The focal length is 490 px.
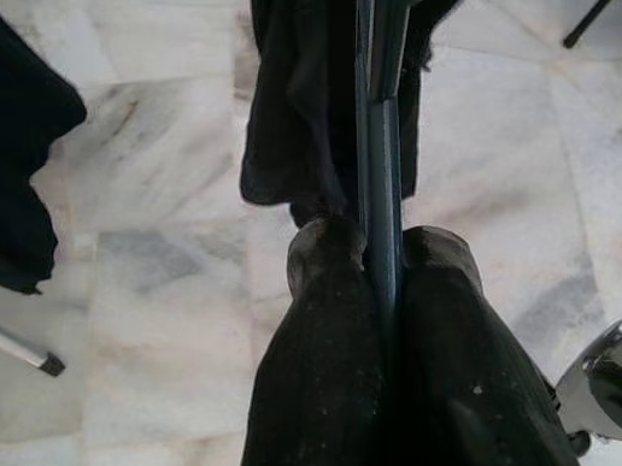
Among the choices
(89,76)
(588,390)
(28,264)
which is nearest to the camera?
(588,390)

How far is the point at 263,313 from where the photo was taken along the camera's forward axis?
853 millimetres

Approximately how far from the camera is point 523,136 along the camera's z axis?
94.4 centimetres

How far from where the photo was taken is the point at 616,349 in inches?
16.09

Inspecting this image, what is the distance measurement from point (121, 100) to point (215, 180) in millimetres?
271

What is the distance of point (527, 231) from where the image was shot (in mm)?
880

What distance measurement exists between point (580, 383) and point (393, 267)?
0.477 metres

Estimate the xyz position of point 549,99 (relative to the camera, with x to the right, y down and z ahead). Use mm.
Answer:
(491, -276, 968)

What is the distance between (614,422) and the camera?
1.377ft

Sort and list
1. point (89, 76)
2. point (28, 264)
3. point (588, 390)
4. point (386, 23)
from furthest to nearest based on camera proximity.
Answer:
point (89, 76) → point (28, 264) → point (588, 390) → point (386, 23)

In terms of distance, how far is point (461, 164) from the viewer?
3.050 feet

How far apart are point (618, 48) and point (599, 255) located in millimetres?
484

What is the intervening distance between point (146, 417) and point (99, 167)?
0.469m

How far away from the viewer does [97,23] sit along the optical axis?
3.505ft

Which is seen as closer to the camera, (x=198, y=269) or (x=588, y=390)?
(x=588, y=390)

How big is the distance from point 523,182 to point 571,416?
19.17 inches

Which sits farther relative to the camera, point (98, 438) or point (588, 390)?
point (98, 438)

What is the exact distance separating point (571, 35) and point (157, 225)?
3.070 feet

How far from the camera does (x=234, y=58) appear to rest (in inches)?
40.33

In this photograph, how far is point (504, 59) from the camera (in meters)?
1.003

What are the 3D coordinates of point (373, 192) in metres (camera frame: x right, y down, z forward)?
(0.011, -0.007, 0.083)

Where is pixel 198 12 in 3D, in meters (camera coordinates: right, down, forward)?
(-0.246, -0.483, 1.067)

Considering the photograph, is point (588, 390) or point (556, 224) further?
point (556, 224)
